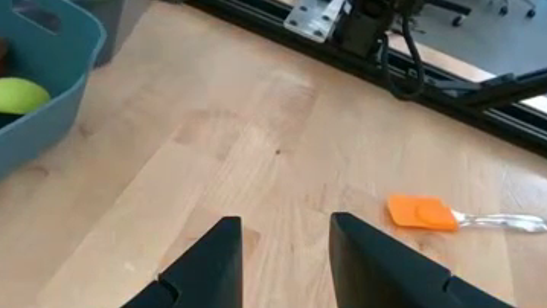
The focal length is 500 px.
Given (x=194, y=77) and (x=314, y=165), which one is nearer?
(x=314, y=165)

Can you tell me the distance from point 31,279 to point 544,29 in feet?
14.573

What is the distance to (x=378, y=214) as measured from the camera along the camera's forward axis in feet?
1.287

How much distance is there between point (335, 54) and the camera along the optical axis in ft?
1.809

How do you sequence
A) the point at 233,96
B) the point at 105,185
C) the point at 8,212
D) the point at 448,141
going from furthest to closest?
the point at 448,141 → the point at 233,96 → the point at 105,185 → the point at 8,212

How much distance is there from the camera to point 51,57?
343 mm

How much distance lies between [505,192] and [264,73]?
0.254 meters

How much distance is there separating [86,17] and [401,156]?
0.297 meters

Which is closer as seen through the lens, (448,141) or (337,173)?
(337,173)

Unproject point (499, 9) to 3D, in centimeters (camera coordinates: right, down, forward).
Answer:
(175.7, -113.1, 397.0)

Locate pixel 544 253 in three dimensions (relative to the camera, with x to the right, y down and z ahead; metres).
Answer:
(0.222, 0.082, 0.423)

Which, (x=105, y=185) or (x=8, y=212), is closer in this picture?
(x=8, y=212)

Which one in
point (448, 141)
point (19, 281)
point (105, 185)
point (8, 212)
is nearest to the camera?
point (19, 281)

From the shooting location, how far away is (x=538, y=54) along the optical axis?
347.2cm

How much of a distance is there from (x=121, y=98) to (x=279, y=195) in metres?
0.152

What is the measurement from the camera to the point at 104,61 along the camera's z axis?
41.9cm

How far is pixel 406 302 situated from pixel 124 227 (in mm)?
257

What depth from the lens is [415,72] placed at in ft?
1.838

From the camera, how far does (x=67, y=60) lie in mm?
337

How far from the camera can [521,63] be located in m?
3.252

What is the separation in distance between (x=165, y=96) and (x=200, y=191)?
0.111m

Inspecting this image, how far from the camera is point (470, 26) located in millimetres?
3504

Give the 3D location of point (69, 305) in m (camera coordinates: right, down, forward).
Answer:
(-0.107, 0.079, 0.251)
